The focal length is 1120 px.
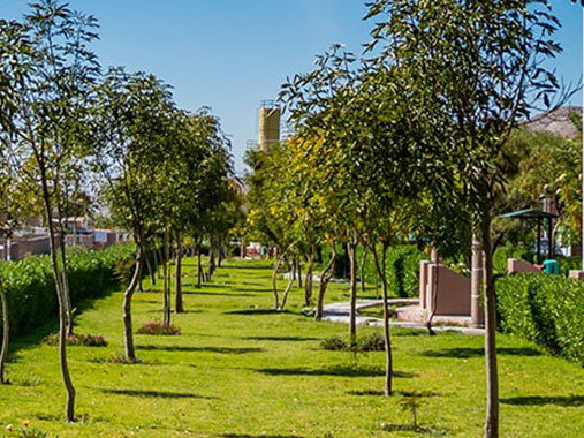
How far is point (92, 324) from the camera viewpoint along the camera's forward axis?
2860cm

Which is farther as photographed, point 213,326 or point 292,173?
point 213,326

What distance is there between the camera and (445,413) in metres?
15.2

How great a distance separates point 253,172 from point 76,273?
782 inches

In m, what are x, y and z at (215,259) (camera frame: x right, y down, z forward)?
(-4.51, 2.39, 66.02)

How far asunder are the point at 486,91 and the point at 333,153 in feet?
12.3

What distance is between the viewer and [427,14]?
9.85 metres

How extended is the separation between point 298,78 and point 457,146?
3585mm

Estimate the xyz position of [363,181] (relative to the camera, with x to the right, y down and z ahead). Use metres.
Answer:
(0.81, -0.43, 12.72)

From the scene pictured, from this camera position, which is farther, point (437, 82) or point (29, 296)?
point (29, 296)

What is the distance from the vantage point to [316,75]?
13.4 m

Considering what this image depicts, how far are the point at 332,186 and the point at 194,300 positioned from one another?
2578 centimetres

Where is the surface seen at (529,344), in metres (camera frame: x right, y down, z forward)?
(4.89, 2.56, 23.48)

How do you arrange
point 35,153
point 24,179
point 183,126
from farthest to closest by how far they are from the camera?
point 183,126 > point 24,179 > point 35,153

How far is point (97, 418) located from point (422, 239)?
607cm

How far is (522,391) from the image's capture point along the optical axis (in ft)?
56.5

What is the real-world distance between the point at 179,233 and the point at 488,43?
19.3 metres

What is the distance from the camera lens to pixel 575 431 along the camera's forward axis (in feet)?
43.9

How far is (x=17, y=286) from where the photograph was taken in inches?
919

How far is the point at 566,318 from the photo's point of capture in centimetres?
2060

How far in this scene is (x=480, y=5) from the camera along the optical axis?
9718 millimetres

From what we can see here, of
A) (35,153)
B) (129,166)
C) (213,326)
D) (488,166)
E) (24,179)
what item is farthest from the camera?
(213,326)
